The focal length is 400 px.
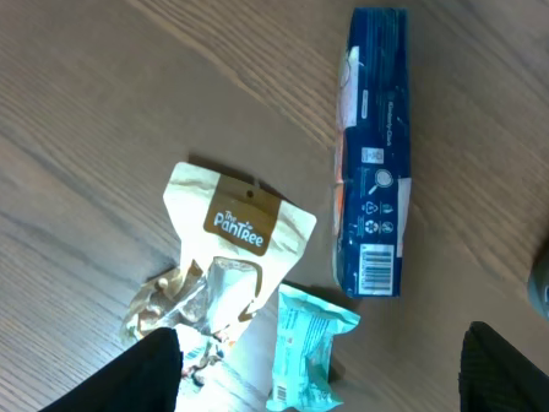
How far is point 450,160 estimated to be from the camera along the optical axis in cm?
43.6

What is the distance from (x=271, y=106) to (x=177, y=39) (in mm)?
123

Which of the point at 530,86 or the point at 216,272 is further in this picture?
the point at 530,86

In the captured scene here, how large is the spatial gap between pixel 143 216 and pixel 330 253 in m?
0.202

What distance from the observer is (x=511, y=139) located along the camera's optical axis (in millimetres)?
439

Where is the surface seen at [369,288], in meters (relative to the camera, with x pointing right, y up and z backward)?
(0.086, -0.075, -0.358)

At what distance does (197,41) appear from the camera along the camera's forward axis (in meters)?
0.430

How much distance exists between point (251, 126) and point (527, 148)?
0.312 m

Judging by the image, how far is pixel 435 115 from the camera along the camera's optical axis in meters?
0.437

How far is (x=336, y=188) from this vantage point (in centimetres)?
40.5

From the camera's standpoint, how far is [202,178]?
1.291 feet

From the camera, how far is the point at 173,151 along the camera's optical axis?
0.427 m

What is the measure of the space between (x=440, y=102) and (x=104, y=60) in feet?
1.203

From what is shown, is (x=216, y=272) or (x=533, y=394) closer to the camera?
(x=533, y=394)

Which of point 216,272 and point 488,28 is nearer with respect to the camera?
point 216,272

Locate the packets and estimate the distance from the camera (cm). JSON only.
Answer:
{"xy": [302, 351], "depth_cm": 38.2}

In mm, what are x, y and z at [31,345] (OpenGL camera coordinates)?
(-254, -145, -420)

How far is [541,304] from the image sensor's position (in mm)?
413
